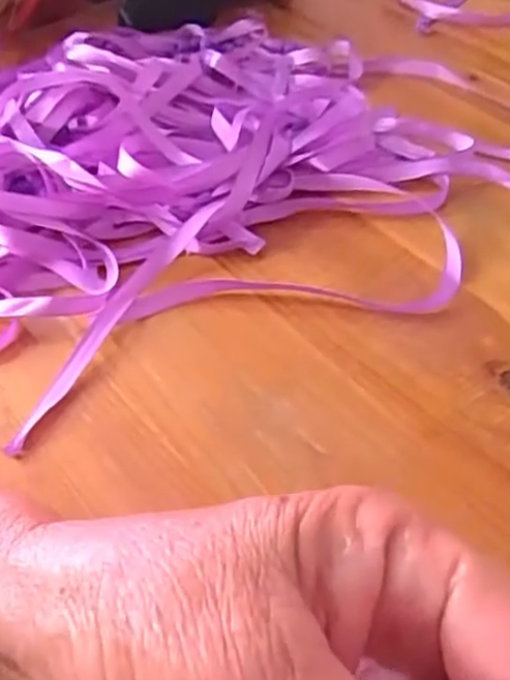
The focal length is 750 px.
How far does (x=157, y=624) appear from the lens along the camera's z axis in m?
0.121

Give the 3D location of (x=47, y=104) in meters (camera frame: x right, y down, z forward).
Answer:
(-0.121, -0.136, 0.440)

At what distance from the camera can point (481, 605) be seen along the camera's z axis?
0.126 meters

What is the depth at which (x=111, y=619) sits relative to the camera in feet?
0.413

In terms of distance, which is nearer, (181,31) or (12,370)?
(12,370)

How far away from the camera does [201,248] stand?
0.400 meters

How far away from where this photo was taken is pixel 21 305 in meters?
0.367

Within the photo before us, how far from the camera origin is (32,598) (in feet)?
0.463

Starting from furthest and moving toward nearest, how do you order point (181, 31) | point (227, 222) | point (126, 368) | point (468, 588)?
point (181, 31) → point (227, 222) → point (126, 368) → point (468, 588)

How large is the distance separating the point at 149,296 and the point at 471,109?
10.22 inches

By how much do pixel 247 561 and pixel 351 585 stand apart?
2.0 centimetres

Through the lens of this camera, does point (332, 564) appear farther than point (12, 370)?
No

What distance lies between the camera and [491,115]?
1.597 ft

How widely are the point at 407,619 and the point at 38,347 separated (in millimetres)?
285

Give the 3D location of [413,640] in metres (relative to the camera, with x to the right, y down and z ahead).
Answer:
(0.029, 0.055, 0.134)

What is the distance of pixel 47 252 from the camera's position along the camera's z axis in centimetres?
39.3

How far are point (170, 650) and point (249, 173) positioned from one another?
324 millimetres

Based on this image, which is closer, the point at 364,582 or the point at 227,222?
the point at 364,582

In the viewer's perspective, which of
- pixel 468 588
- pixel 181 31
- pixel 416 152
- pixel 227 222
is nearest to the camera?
pixel 468 588

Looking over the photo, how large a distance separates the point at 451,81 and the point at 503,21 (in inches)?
3.91

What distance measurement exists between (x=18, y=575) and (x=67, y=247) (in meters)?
0.269

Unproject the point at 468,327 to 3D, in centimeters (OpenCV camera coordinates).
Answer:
(10.1, -0.6, 35.5)

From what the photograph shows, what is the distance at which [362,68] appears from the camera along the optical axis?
50.2 centimetres
